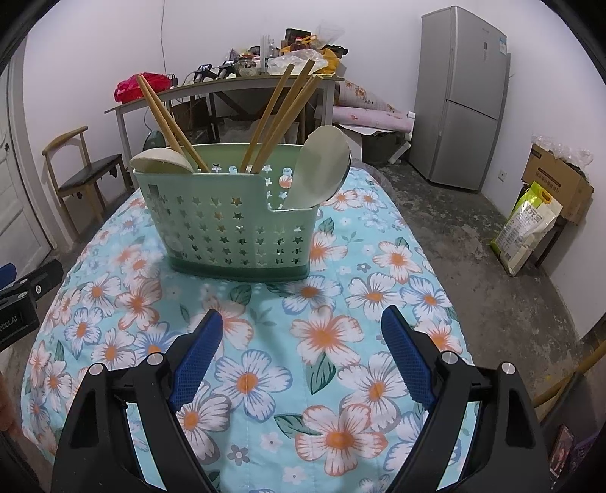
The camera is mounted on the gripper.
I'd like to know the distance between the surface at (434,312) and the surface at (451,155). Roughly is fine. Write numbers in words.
One hundred eighty-nine centimetres.
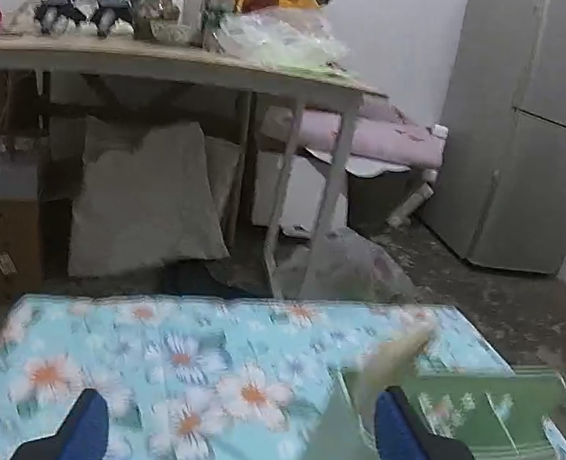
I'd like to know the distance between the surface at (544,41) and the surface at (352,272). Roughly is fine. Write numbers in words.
One hundred twenty-eight centimetres.
